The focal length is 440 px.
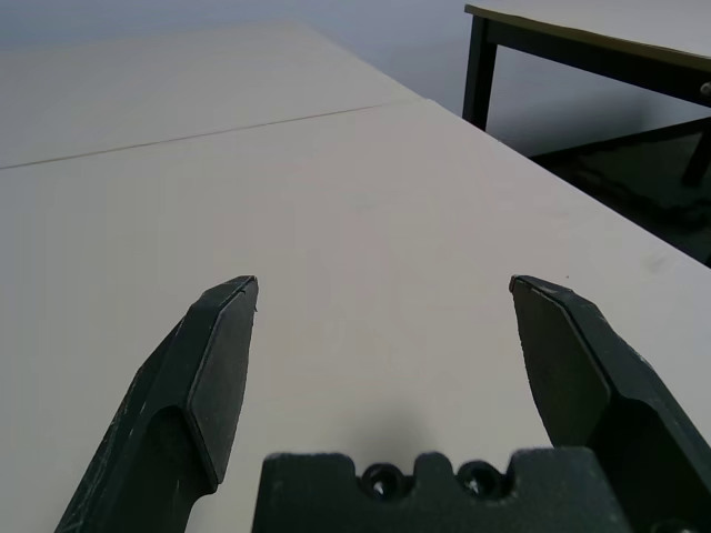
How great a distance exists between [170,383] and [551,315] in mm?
83

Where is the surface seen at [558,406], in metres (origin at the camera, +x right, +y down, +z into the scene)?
(0.046, 0.031, 0.095)

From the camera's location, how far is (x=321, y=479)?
6.0 centimetres

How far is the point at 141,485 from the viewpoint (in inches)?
2.58

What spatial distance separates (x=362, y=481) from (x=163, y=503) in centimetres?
3.5

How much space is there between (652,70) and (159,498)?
1.03 meters

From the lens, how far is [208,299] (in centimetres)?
10.0

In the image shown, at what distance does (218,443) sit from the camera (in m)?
0.09

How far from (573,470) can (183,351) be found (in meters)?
0.07

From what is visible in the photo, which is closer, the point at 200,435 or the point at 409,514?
the point at 409,514

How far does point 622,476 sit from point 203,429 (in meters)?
0.08

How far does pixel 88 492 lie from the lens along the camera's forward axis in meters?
0.06

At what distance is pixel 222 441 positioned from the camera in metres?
0.09

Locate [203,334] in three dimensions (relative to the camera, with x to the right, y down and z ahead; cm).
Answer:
(-2.9, 1.4, 8.8)

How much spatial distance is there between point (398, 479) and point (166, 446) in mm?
40

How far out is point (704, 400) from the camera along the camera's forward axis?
166 millimetres

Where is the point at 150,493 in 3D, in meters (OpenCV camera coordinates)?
(-0.031, 0.036, 0.068)

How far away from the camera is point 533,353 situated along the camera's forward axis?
0.11 meters

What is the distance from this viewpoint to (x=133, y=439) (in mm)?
67
